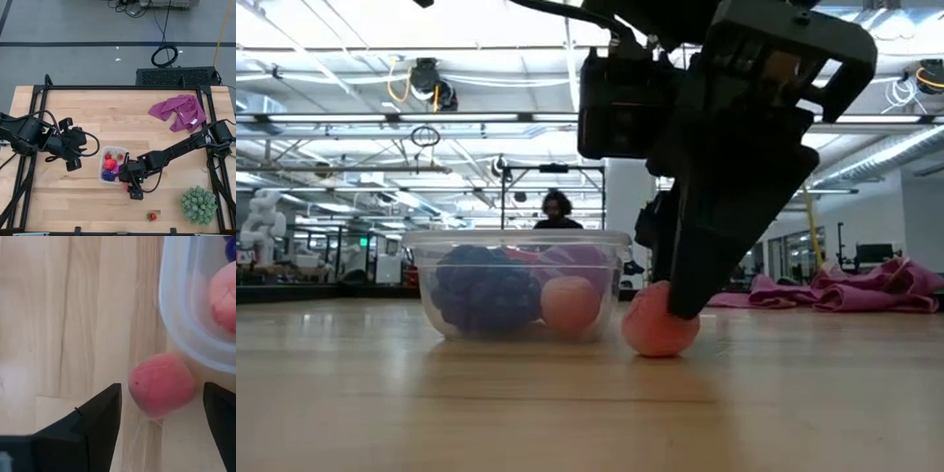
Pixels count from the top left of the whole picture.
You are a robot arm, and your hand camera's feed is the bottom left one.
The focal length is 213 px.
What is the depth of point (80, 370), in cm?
14.0
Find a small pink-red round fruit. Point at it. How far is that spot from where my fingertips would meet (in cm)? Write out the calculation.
Where the fingertips would meet: pixel (162, 391), depth ≈ 10.9 cm
Small pink-red round fruit: pixel (162, 385), depth ≈ 10.2 cm
Ahead = object depth − fingertip depth = 10.2 − 10.9 = -0.7 cm
Right of the fingertips ≈ -0.1 cm
Down from the fingertips ≈ -0.4 cm
Distance = √(ahead² + right² + down²) = √((-0.7)² + (-0.1)² + (-0.4)²) = 0.8 cm
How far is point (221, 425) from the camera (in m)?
0.085
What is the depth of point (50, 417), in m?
0.147
